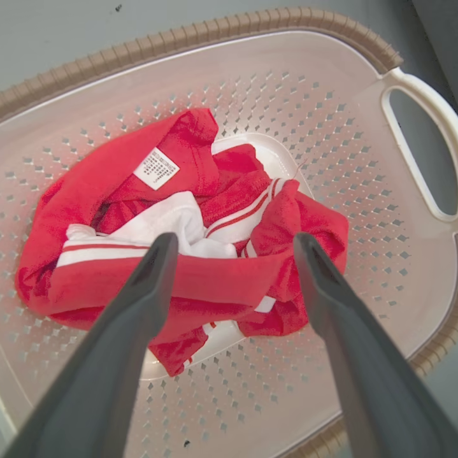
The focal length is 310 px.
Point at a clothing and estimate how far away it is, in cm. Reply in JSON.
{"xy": [77, 263], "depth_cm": 18.7}
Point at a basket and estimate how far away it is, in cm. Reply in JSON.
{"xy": [295, 75], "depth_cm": 24.0}
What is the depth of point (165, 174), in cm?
23.7
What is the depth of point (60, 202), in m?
0.211
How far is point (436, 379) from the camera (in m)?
0.353
